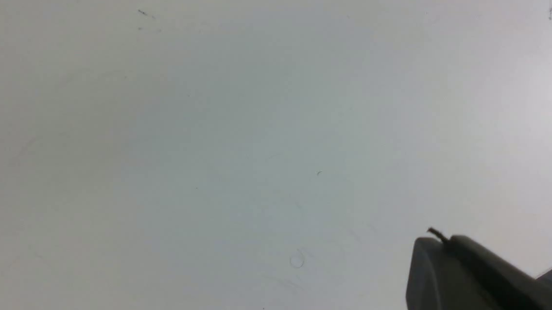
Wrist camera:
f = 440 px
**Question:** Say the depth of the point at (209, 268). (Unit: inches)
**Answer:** 11.9 in.

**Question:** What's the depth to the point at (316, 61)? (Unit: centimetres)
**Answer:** 34.5 cm.

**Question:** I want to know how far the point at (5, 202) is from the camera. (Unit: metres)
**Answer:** 0.300 m.

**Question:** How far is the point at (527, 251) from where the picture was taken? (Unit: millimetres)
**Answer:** 340 mm.

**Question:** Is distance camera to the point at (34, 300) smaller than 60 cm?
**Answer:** Yes.

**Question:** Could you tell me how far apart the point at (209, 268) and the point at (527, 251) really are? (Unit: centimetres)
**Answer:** 24.2 cm.

